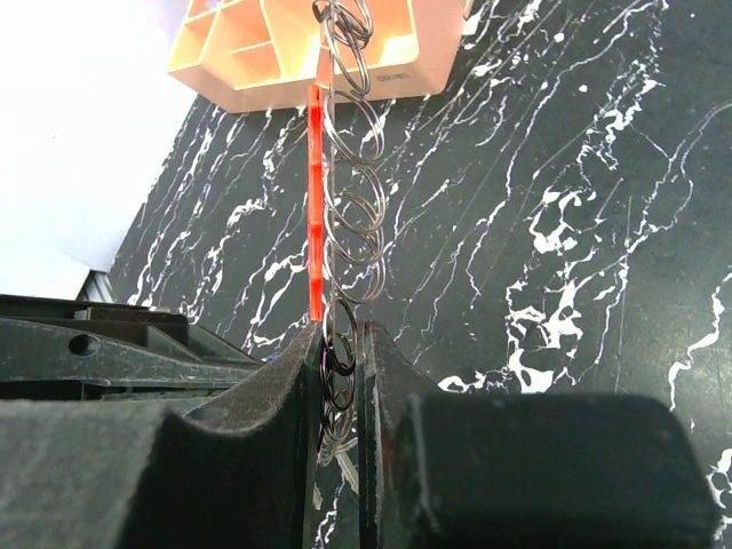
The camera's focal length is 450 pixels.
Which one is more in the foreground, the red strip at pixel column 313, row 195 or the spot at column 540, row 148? The red strip at pixel column 313, row 195.
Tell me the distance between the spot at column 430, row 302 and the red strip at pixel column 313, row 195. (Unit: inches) 5.8 in.
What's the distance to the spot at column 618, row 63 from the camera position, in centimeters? 27.3 cm.
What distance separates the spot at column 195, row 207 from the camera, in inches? 22.0 in.
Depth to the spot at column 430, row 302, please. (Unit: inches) 12.2 in.
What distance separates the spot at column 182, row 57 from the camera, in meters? 0.500 m.
